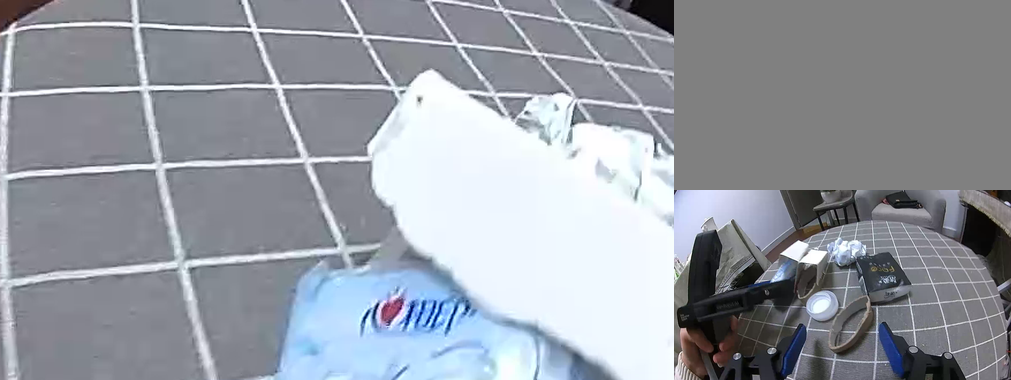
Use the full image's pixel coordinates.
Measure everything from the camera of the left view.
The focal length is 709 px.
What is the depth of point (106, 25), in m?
0.198
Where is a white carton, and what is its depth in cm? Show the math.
Location: (553, 246)
Endpoints: (494, 316), (589, 172)
Size in the image = sqrt((589 - 494)^2 + (316 - 172)^2) = 173 px
Real size: about 2.8 cm
Depth = focal length * real size / size in the image = 709 * 2.8 / 173 = 11.5 cm
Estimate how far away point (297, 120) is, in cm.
20.0
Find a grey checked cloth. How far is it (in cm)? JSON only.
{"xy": [46, 246], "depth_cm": 14.3}
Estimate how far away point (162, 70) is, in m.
0.194
